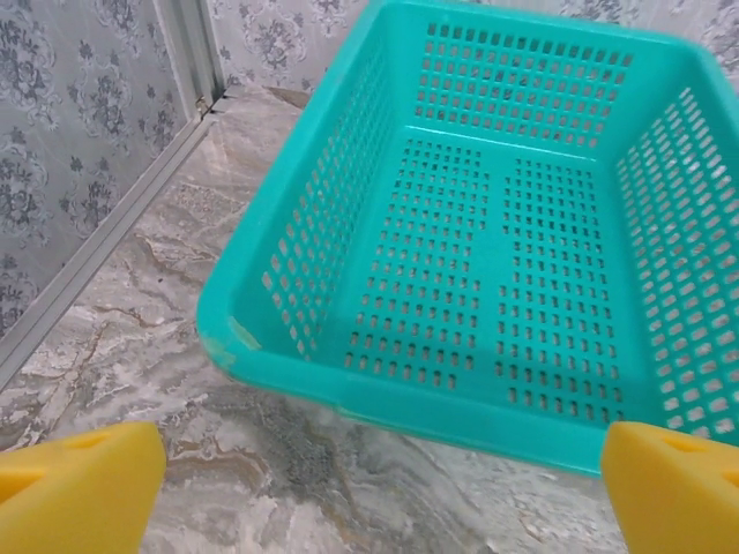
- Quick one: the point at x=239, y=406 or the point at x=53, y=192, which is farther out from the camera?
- The point at x=53, y=192.
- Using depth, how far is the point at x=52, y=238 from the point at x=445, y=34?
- Approximately 35.1cm.
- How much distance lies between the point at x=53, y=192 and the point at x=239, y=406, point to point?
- Approximately 23.6cm.
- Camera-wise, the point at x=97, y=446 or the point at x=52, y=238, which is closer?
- The point at x=97, y=446.
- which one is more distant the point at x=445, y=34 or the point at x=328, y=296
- The point at x=445, y=34.
